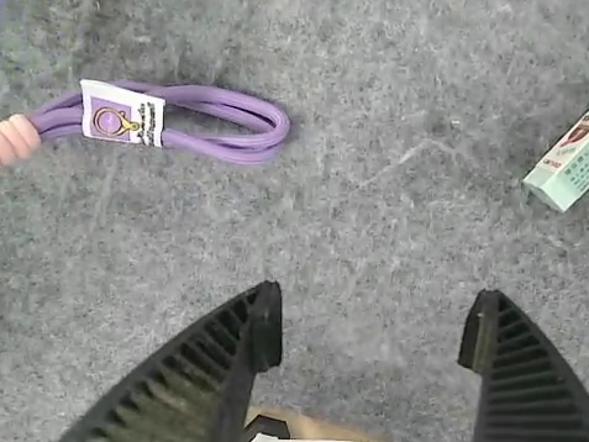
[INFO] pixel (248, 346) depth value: 115 mm.
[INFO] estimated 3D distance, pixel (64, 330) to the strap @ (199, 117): 112 mm.
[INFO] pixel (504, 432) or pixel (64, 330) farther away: Pixel (64, 330).
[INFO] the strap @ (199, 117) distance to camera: 236 mm.
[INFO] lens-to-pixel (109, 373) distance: 257 mm.
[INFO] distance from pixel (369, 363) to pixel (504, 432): 166 mm.
